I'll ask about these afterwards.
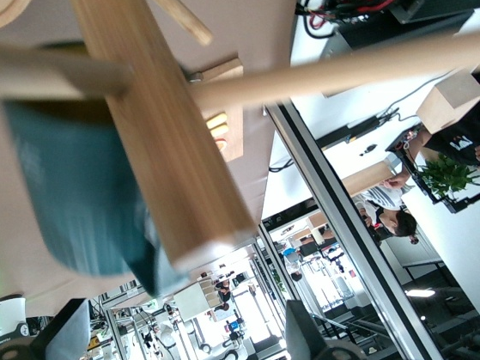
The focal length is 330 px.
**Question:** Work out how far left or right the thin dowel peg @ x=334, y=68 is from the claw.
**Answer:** 0.044m right

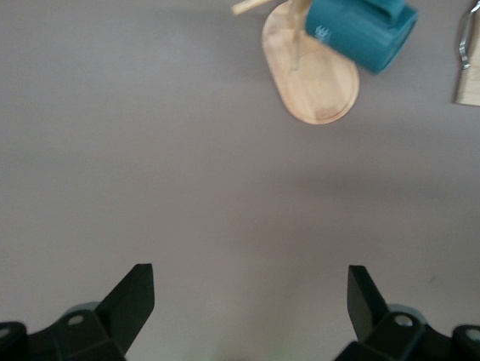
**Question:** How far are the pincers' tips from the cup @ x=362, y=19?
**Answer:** approximately 0.277m

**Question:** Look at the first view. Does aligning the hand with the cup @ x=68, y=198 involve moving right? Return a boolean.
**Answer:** false

